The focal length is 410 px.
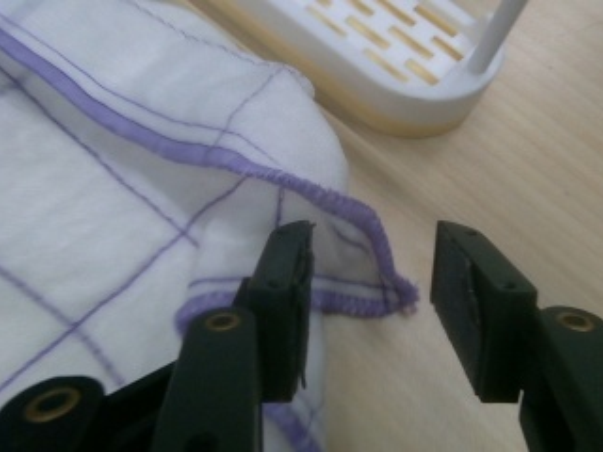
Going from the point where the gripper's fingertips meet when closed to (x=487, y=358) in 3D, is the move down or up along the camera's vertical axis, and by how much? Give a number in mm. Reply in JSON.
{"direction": "down", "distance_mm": 18}

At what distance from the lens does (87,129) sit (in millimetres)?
162

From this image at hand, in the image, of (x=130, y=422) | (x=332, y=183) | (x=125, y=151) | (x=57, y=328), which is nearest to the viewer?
(x=130, y=422)

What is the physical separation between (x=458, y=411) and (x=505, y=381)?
0.067 meters

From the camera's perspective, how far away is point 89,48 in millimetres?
155

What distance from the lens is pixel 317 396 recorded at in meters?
0.121

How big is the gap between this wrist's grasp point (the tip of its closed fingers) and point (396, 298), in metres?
0.038

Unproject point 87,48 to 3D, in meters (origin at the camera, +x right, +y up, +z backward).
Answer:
(-0.077, 0.065, -0.155)

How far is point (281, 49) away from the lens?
0.171 m

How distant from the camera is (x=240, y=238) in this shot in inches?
4.64

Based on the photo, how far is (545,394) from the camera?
0.205 ft

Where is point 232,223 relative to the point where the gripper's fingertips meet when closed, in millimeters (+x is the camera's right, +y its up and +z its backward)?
(-38, 7, -11)

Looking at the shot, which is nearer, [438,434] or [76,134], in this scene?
[438,434]

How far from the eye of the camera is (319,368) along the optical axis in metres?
0.128

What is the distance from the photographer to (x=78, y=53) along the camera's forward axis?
154 millimetres

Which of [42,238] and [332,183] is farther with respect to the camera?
[42,238]

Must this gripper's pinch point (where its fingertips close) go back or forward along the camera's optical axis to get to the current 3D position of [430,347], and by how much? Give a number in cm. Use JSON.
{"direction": "forward", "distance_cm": 2.6}

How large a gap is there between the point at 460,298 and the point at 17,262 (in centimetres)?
14.1

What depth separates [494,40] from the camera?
5.18 inches

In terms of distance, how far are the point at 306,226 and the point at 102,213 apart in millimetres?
90

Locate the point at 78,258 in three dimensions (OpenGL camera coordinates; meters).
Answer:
(-0.075, -0.011, -0.145)

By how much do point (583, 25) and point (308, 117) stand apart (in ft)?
0.550

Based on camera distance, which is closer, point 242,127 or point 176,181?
point 242,127

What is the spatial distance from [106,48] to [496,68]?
0.471ft

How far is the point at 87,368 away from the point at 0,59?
0.128 metres

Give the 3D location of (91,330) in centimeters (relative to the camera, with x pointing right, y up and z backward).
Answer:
(-6.7, -3.4, -13.7)

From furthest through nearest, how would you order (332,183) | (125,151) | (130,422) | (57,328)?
1. (125,151)
2. (57,328)
3. (332,183)
4. (130,422)
